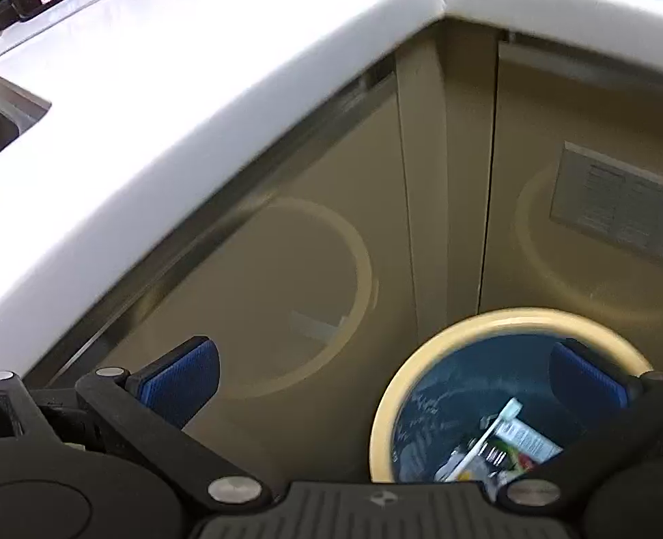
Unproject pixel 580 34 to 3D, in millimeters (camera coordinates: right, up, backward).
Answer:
(157, 149, -274)

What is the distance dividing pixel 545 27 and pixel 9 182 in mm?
330

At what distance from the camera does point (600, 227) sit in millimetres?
401

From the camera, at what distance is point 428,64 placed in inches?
14.50

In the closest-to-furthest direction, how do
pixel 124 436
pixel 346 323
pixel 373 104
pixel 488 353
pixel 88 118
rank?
pixel 124 436, pixel 88 118, pixel 373 104, pixel 346 323, pixel 488 353

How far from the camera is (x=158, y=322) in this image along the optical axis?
255 mm

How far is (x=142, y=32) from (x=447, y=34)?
0.23 metres

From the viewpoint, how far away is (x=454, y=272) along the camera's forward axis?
0.58 metres

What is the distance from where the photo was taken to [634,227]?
14.75 inches

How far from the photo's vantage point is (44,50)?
34.3 centimetres

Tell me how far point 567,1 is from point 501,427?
52.6 centimetres

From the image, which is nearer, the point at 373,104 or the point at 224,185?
the point at 224,185

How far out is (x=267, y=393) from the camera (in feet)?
1.22

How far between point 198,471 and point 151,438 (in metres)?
0.01

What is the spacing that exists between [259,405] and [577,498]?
328 mm

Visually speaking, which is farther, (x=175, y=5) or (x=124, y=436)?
(x=175, y=5)

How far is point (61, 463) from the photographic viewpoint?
0.217 feet

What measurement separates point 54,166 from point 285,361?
0.22m

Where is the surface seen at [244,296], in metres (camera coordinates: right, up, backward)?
(-0.052, -0.017, -0.306)

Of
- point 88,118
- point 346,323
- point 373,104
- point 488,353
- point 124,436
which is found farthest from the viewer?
point 488,353

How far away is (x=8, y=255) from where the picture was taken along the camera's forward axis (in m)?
0.18

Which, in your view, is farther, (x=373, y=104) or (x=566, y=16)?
(x=373, y=104)

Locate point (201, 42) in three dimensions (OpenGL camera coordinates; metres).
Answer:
(-0.080, 0.131, -0.274)
